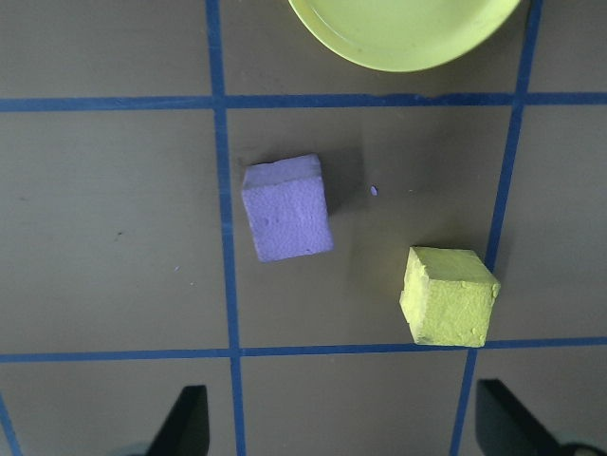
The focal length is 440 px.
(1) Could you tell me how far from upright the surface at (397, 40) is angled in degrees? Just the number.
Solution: 68
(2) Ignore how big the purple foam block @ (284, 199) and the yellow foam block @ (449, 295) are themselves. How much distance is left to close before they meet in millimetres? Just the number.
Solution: 75
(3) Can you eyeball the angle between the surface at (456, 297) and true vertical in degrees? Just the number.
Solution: 86
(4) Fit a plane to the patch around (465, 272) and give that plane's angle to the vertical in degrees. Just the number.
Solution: 3
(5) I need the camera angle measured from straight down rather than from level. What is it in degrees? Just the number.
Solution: 24
